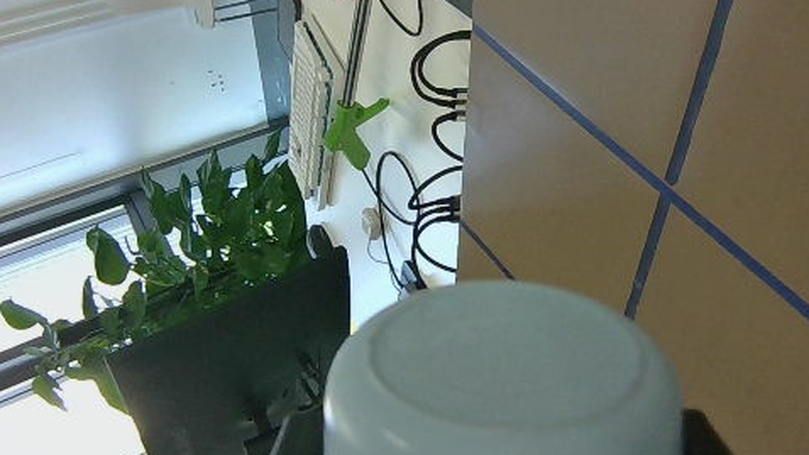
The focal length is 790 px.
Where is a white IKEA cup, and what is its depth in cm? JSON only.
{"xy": [501, 435], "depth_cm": 10.6}
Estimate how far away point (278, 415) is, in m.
1.187
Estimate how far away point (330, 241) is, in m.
1.607
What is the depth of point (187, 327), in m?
0.949
